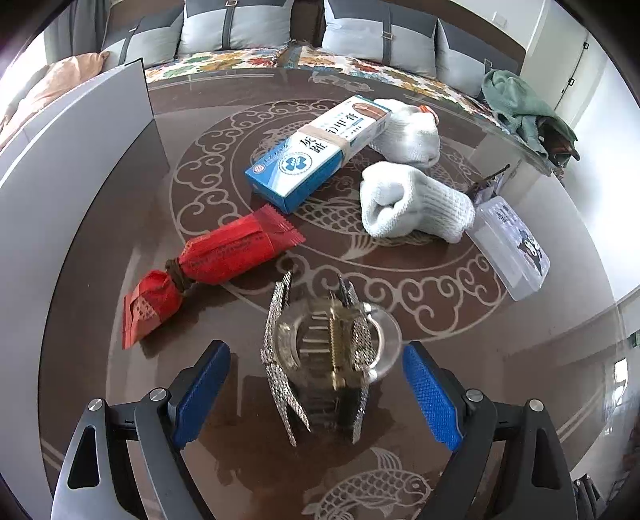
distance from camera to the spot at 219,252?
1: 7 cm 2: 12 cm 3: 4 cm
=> 2: 12 cm
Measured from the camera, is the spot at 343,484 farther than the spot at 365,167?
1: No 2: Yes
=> 1: No
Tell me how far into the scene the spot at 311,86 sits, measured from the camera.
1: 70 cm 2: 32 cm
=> 2: 32 cm
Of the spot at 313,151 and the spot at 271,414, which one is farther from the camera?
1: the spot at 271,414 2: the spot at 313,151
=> 2: the spot at 313,151
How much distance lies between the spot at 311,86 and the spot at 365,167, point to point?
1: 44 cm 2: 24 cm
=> 2: 24 cm
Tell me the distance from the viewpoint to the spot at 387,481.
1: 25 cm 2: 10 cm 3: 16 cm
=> 2: 10 cm
